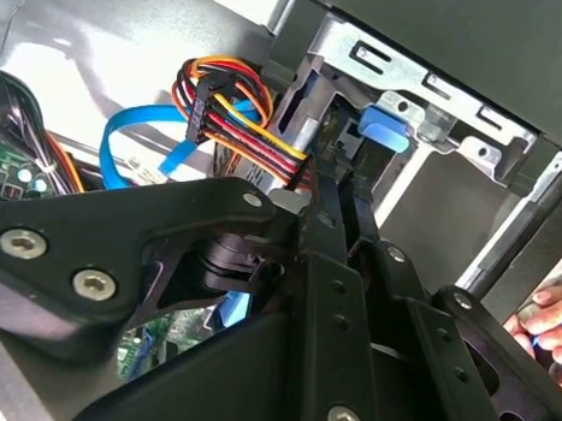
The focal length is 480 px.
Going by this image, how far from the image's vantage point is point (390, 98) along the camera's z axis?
0.493 ft

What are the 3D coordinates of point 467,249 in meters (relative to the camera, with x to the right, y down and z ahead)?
(0.077, 0.016, 0.193)

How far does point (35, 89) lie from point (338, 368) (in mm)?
280

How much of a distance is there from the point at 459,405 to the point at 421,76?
0.095 m

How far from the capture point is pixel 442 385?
0.080 metres

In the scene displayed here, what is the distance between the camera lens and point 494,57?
13.3 cm

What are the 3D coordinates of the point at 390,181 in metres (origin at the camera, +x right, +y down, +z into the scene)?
(0.040, -0.011, 0.172)

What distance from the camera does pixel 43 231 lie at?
0.254 feet

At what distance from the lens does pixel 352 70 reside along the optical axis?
0.445ft

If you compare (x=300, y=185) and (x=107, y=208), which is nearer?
(x=107, y=208)

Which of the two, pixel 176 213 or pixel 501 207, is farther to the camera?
pixel 501 207

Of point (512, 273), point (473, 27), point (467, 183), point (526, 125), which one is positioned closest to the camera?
point (473, 27)

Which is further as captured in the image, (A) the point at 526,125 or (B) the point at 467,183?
(B) the point at 467,183

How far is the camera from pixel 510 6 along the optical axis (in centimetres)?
12.7

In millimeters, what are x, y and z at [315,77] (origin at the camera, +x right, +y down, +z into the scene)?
(14, -51, 184)

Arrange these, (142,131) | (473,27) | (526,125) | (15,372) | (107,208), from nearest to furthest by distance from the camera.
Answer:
(15,372), (107,208), (473,27), (526,125), (142,131)

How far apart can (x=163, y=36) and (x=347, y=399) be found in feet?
0.860

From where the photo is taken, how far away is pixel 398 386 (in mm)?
86

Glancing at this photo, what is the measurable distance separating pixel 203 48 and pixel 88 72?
0.070 meters

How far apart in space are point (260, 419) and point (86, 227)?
0.043 m

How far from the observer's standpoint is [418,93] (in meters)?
0.141

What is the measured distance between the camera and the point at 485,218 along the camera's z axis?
0.195 meters

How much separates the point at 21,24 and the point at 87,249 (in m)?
0.249
